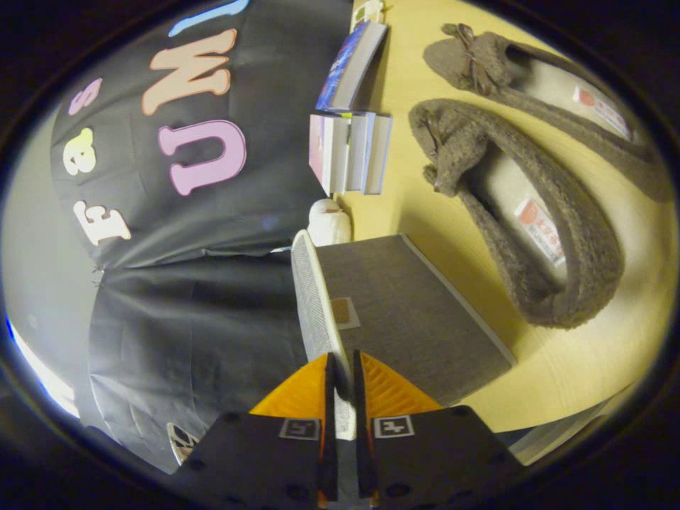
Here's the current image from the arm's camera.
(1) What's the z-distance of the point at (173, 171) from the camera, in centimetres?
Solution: 64.8 centimetres
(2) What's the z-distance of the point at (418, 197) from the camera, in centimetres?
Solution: 31.0 centimetres
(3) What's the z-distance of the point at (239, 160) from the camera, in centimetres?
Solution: 71.8 centimetres
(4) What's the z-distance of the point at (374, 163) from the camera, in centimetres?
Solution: 37.0 centimetres
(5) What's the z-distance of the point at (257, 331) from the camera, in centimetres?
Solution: 69.5 centimetres
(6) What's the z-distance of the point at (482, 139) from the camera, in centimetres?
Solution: 10.9 centimetres
